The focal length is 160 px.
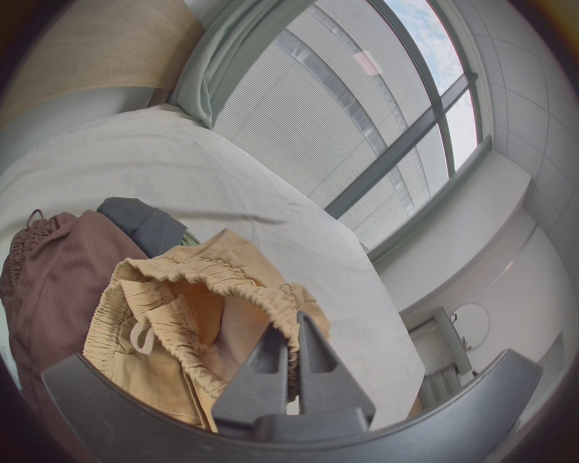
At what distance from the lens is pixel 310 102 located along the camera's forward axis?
862 millimetres

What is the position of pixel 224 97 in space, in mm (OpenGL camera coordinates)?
(-367, 767, -677)

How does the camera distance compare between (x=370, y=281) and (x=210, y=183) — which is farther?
(x=370, y=281)

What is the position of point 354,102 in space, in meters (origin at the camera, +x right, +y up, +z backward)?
(0.488, 0.964, -0.903)

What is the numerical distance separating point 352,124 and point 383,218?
1.142 metres

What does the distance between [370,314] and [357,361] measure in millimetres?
302

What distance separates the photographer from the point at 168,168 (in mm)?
337

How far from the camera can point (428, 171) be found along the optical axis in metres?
1.364

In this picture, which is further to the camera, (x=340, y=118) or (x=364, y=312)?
(x=340, y=118)

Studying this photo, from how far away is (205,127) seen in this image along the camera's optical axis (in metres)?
0.749

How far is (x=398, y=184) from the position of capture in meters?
1.401

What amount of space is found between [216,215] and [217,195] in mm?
93

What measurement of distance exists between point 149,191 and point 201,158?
30.4 cm

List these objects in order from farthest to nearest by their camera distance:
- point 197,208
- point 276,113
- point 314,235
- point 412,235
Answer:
point 412,235 → point 276,113 → point 314,235 → point 197,208

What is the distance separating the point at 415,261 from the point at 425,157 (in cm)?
124.0

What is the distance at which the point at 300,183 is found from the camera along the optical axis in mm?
1291

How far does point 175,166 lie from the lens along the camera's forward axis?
364 mm

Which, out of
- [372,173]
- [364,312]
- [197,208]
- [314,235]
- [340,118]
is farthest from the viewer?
[372,173]

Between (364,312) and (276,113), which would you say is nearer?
(364,312)

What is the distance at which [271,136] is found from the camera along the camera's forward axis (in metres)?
0.973

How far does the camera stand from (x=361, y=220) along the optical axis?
1634 millimetres

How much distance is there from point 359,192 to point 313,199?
0.439m

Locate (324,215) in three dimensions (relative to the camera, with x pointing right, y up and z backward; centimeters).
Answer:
(28.3, 13.6, -124.4)
